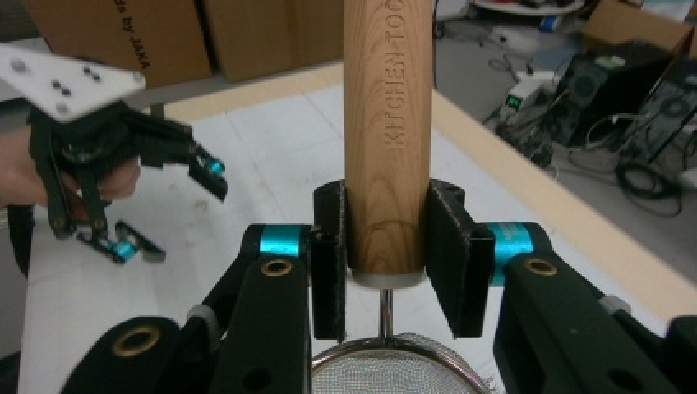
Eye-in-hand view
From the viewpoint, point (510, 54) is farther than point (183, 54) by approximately 1.7 ft.
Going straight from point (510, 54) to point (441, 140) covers 7.1 ft.
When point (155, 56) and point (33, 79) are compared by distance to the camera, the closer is point (33, 79).
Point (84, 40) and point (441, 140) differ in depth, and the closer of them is point (441, 140).
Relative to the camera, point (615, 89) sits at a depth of 4.6 ft.
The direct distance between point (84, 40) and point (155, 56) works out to 0.9 ft.
